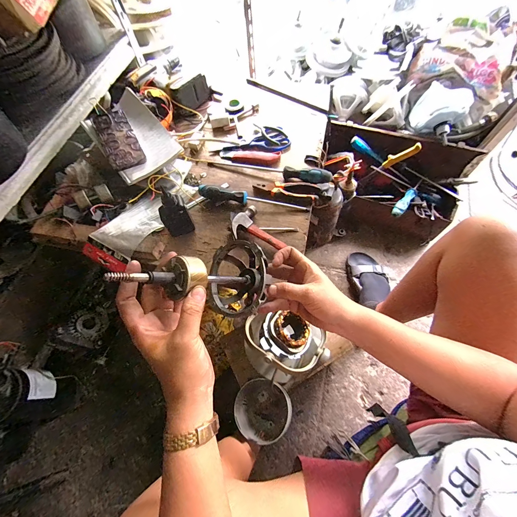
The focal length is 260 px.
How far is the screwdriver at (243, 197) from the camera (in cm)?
59.6
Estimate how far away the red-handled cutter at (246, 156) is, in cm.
66.4
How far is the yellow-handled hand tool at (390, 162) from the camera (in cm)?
80.3
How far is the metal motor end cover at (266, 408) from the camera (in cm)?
54.3
